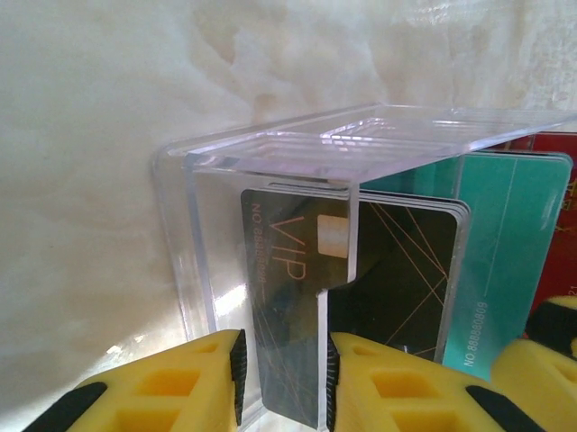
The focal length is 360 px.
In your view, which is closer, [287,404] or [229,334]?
[229,334]

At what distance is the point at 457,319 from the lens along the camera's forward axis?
0.114 meters

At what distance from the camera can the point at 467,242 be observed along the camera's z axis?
0.342 feet

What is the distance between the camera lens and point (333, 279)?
93mm

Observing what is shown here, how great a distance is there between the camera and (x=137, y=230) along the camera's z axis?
0.087 meters

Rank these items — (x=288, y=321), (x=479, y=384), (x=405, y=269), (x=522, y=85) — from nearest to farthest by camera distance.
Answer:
(x=479, y=384), (x=405, y=269), (x=288, y=321), (x=522, y=85)

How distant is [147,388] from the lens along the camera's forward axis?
0.068m

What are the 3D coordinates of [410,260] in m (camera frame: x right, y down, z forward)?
(0.030, 0.010, 0.083)

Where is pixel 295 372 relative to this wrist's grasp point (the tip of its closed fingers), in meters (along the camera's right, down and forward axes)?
(0.003, 0.016, 0.021)

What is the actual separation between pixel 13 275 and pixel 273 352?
7.6 centimetres

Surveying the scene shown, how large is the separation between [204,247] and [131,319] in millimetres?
27

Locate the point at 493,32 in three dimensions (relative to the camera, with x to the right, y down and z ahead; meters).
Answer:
(0.120, -0.106, 0.200)

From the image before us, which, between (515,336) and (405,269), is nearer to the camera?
(405,269)

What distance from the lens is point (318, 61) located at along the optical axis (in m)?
0.113

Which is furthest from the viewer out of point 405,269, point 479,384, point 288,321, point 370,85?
point 370,85

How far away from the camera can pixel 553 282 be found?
0.411ft

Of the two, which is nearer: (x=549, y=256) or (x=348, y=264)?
(x=348, y=264)

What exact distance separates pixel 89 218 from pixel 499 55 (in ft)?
0.796

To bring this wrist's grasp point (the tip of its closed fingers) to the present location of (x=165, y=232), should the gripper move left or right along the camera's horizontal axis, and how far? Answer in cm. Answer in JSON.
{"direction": "left", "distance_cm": 3.1}

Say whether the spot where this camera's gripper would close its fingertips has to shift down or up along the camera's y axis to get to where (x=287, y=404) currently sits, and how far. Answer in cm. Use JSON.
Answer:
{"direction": "down", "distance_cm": 3.1}

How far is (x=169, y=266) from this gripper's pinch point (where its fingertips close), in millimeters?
38

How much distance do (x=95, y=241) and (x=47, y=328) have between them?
0.072 ft

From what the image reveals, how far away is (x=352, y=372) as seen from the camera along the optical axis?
0.224ft

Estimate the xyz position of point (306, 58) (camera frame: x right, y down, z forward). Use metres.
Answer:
(0.008, -0.050, 0.109)

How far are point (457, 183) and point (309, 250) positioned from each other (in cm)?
4.6

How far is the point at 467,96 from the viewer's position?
0.650 ft

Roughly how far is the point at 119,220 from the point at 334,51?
8.6 cm
